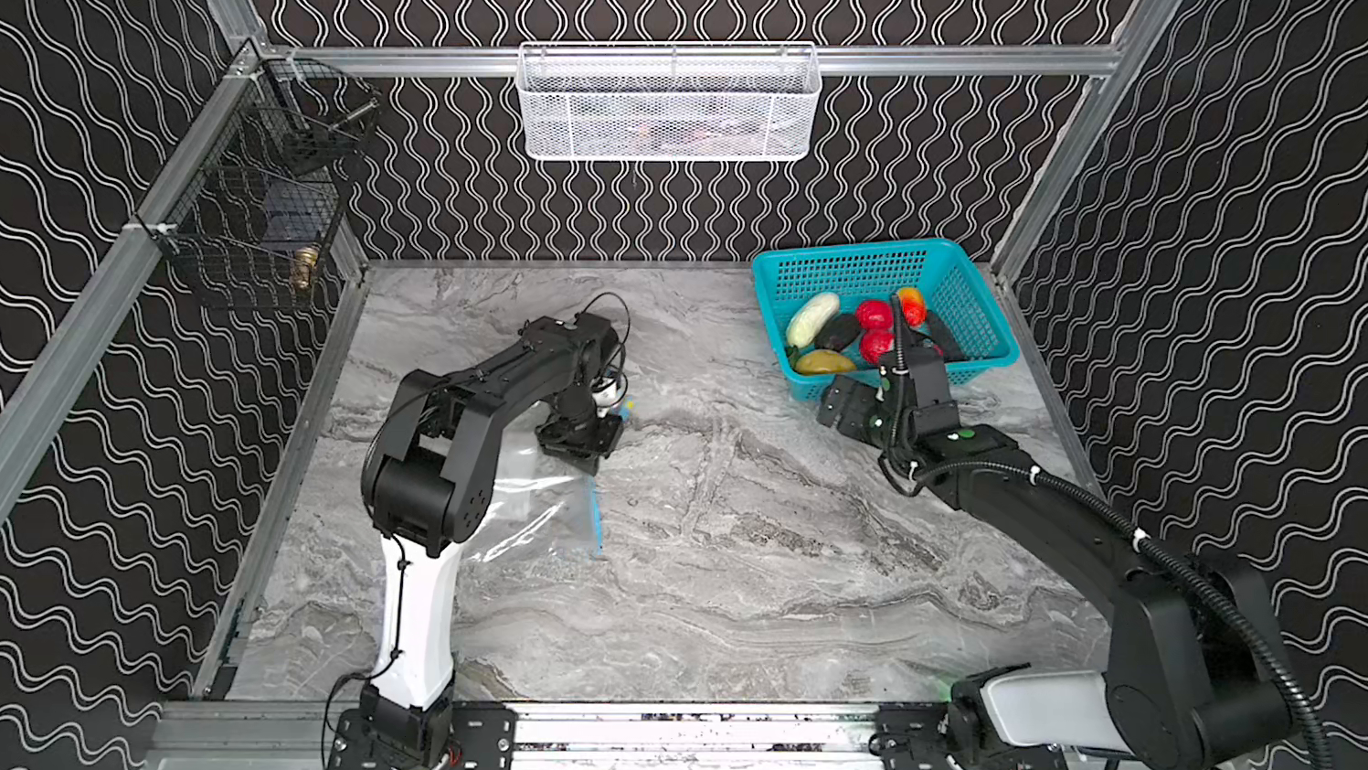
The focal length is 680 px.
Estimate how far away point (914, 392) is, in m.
0.688
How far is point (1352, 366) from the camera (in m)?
0.629
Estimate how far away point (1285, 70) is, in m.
0.706
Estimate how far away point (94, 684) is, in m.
0.681
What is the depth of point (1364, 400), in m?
0.627
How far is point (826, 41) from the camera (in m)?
0.959
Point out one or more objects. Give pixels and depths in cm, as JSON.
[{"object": "dark toy eggplant", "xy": [837, 334], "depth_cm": 108.2}]
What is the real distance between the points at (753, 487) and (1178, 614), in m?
0.559
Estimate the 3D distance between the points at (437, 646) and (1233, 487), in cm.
87.1
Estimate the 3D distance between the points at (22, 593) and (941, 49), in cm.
120.7
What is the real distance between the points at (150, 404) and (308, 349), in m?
0.380
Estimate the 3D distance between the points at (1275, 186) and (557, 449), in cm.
84.8
